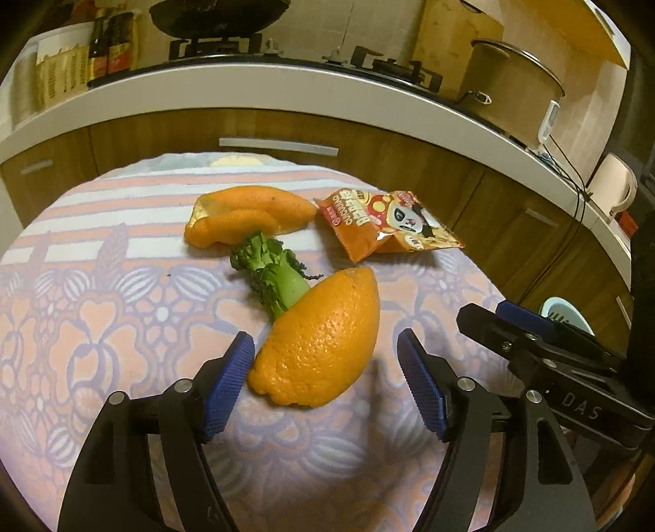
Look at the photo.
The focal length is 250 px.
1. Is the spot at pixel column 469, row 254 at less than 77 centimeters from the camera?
yes
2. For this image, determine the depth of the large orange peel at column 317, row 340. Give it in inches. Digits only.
4.0
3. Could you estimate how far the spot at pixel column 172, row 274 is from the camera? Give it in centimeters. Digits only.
13.6
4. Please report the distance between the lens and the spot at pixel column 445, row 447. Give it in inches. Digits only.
4.1
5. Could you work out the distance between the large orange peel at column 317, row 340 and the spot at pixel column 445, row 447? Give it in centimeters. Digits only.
9.9
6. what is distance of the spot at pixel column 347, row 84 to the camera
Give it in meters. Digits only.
0.208
